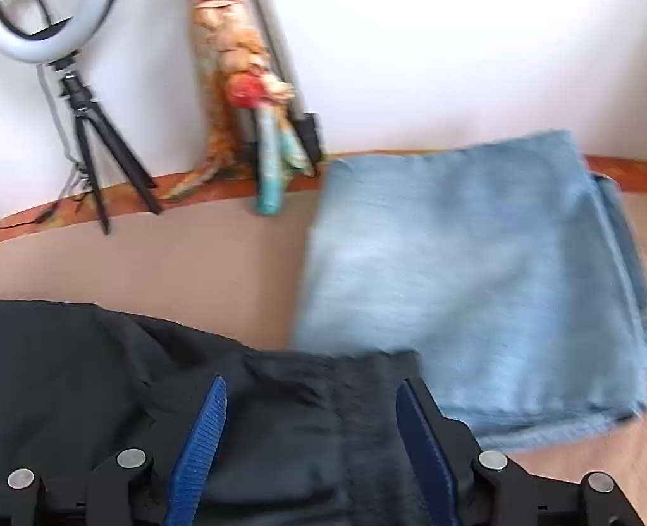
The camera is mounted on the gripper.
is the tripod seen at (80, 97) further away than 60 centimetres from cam No.
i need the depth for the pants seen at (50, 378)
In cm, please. Roughly 28.0 centimetres.
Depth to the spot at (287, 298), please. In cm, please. Roughly 31.0 centimetres.
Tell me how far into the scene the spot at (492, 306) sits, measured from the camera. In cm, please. Roughly 22.8 centimetres.
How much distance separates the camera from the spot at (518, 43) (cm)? Roughly 32.9 centimetres.
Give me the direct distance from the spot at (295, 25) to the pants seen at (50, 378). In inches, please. Roughly 16.7 inches.
